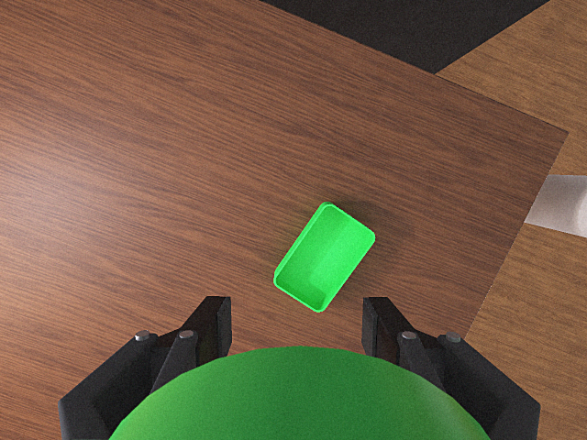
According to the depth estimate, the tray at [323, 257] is 42.6 centimeters from the camera.
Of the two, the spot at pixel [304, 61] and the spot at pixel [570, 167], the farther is the spot at pixel [570, 167].
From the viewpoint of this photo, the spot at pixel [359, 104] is 40.0 centimeters away.
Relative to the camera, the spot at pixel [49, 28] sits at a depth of 38.5 centimeters.
